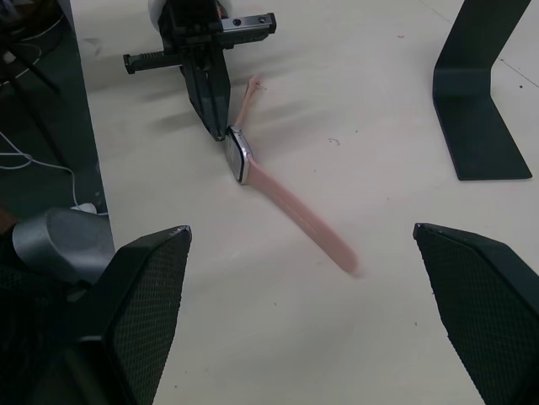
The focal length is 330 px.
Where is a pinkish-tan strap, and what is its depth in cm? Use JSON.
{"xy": [315, 227], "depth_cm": 21.1}
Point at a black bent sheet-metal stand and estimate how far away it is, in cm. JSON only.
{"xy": [485, 153], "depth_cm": 23.8}
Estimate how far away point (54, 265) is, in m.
0.341
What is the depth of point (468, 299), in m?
0.075
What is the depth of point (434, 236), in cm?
9.2
